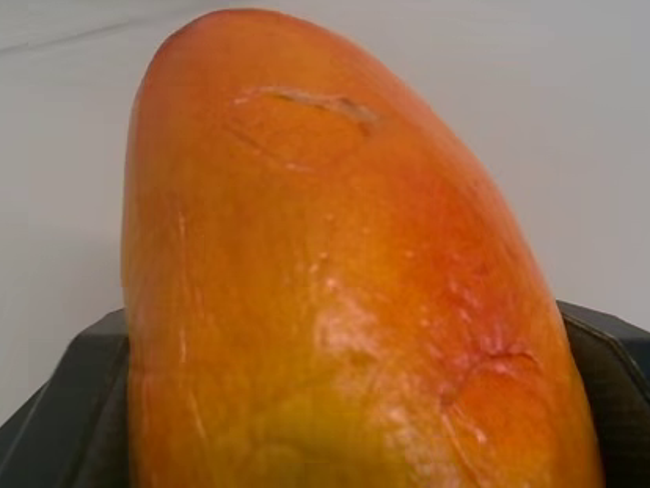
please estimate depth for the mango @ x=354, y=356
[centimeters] 5.6 centimeters
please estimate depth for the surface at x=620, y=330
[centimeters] 7.5 centimeters
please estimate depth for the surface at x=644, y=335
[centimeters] 7.2 centimeters
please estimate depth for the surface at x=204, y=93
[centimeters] 7.1 centimeters
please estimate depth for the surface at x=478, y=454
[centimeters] 5.6 centimeters
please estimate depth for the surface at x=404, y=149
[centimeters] 6.7 centimeters
